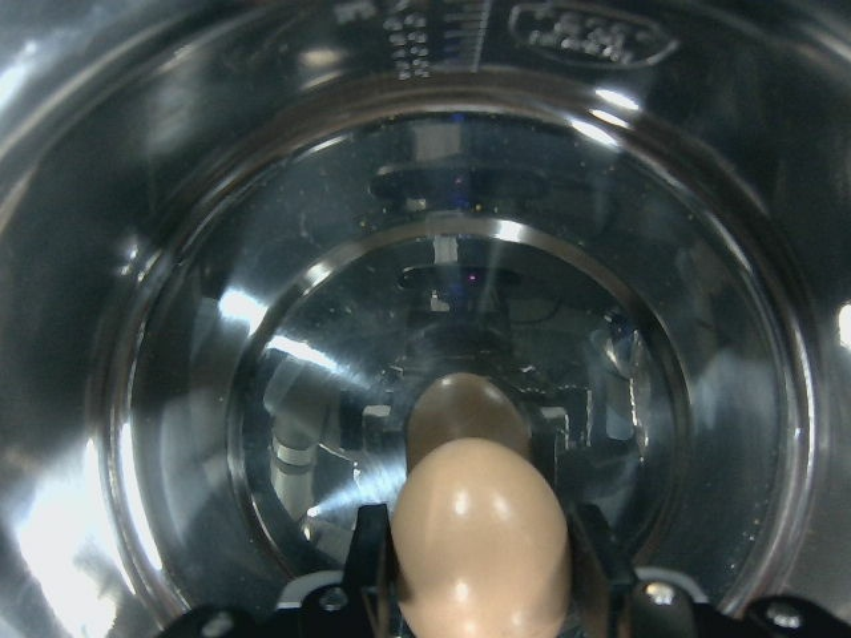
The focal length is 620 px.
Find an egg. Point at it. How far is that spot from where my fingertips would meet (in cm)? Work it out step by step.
Where the fingertips would meet: pixel (476, 542), depth: about 16.0 cm
Egg: pixel (476, 525), depth: about 12.4 cm
Forward = object depth - fingertip depth = 12.4 - 16.0 = -3.6 cm
Right of the fingertips: about -0.3 cm
Down from the fingertips: about -1.6 cm
Straight-line distance = sqrt(forward^2 + right^2 + down^2) = sqrt((-3.6)^2 + (-0.3)^2 + (-1.6)^2) = 4.0 cm
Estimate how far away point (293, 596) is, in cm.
11.6
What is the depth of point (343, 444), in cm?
18.1
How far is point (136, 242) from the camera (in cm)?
14.4
